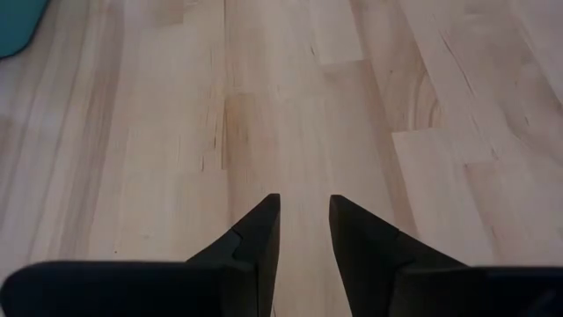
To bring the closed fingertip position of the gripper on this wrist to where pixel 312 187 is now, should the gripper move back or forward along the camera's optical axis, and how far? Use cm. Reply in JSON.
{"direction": "forward", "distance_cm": 11.5}

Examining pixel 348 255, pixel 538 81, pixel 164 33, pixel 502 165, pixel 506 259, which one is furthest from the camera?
pixel 164 33

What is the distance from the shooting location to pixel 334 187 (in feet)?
0.733

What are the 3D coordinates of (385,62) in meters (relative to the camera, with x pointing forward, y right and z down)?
(0.264, 0.095, -0.091)

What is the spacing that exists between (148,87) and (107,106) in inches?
1.69

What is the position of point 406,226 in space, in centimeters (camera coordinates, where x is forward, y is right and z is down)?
(20.7, 9.0, 4.8)

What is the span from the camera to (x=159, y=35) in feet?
1.002

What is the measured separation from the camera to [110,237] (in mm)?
225

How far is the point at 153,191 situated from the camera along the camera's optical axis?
9.33 inches

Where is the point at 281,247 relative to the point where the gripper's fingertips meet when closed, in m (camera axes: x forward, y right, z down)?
(0.101, -0.011, 0.045)

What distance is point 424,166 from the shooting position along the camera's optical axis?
0.223 metres

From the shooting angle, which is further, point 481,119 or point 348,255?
point 481,119

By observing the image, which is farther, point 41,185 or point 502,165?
point 41,185

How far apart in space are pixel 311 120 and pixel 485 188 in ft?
0.471

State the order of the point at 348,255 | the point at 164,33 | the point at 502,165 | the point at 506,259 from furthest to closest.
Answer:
the point at 164,33
the point at 502,165
the point at 506,259
the point at 348,255

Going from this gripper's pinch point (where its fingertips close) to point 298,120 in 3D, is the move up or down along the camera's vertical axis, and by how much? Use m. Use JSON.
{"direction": "up", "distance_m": 0.055}

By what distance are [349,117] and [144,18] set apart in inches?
10.09

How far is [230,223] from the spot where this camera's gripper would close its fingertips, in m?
0.126

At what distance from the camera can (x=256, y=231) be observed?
7.3cm

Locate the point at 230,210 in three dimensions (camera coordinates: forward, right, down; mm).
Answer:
(224, -42, 39)

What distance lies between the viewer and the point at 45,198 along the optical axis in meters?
0.244

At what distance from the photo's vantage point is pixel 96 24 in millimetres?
322

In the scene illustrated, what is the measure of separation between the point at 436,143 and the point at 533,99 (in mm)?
93

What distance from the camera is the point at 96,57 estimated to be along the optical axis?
302 mm

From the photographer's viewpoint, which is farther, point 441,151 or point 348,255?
point 441,151

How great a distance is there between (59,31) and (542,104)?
49.1 cm

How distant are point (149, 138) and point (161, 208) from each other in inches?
2.69
